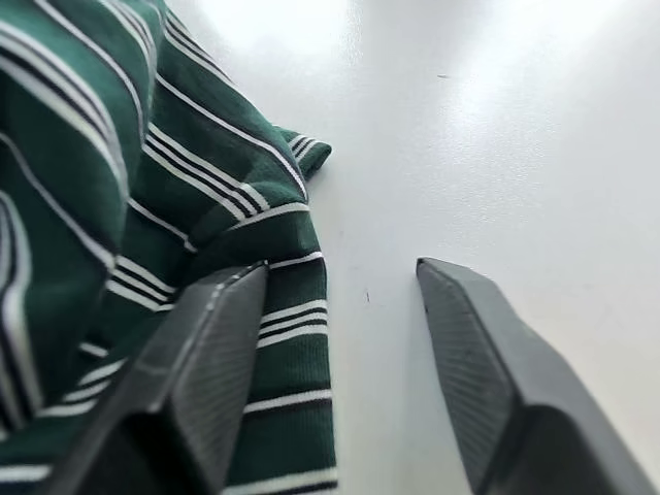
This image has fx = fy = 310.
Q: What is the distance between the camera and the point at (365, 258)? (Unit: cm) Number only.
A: 10.8
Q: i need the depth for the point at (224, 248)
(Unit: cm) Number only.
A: 9.8
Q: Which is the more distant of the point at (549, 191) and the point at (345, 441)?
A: point at (549, 191)
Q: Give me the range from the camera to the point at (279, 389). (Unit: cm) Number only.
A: 8.5
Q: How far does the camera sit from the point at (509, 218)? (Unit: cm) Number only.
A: 11.2
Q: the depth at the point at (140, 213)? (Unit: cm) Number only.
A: 9.9
